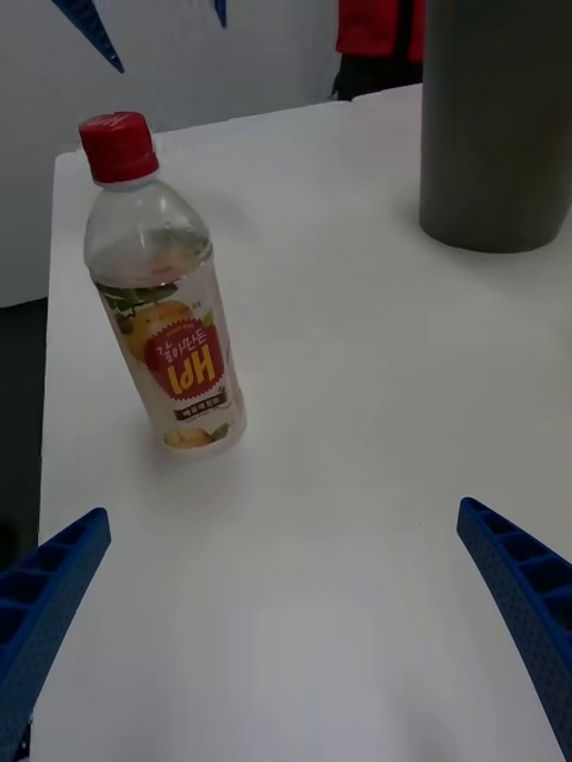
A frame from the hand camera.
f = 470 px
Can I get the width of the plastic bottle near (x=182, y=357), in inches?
2.5 in
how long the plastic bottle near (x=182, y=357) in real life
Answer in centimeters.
19.7 cm
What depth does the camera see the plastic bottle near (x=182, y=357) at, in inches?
10.4 in
